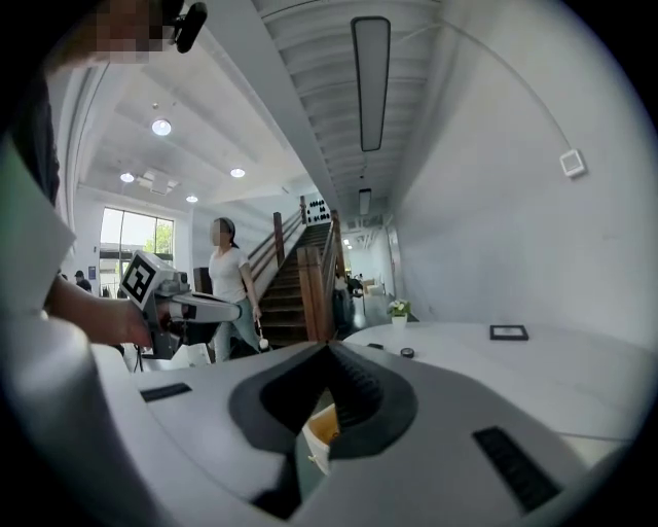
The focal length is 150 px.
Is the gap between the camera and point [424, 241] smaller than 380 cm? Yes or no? Yes
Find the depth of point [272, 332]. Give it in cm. Somewhere near 185.7 cm.
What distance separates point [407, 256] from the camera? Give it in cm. 268.5 cm from the camera.
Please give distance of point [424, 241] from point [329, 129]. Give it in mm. Straight line: 1787 mm.
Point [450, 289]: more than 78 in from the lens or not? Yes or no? No
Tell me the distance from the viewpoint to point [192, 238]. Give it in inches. Looks like 57.3 in.
